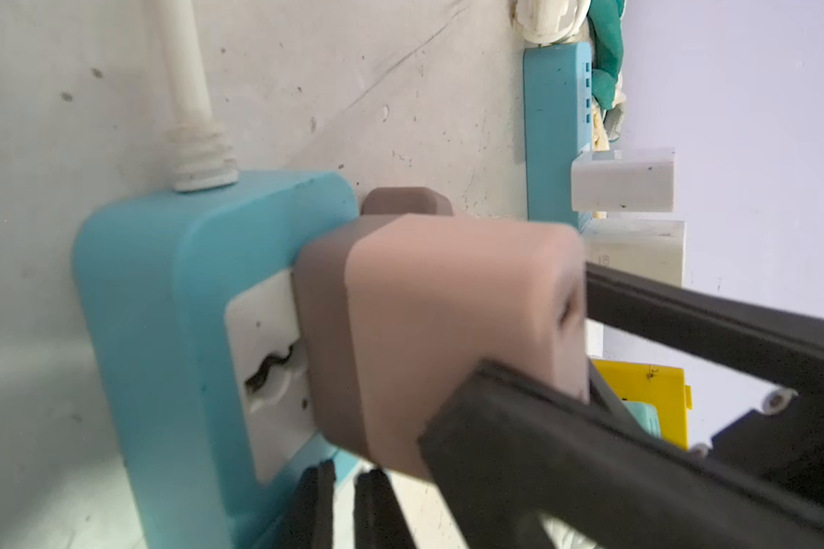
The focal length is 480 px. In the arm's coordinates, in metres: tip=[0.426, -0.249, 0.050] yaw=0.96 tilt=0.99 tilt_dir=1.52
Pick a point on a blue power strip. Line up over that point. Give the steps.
Blue power strip: pixel (169, 253)
Where the gripper would land: (348, 495)
Error right in the picture ≈ -0.033 m
Error up in the picture ≈ 0.047 m
Picture right, in the arm's axes = (cos(yaw), sin(yaw)) = (cos(0.96), sin(0.96)) = (0.574, 0.819)
Picture up, in the arm's axes = (-sin(yaw), cos(yaw)) = (-0.819, 0.574)
Move = error right * picture right + error up * picture up = -0.033 * (0.574, 0.819) + 0.047 * (-0.819, 0.574) = (-0.057, 0.000) m
Goal = tip + move = (0.426, -0.249) + (-0.057, 0.000) = (0.369, -0.249) m
Length of the move = sqrt((-0.057)^2 + 0.000^2) = 0.057 m
Lined up already (within 0.02 m)? 0.057 >= 0.02, so no
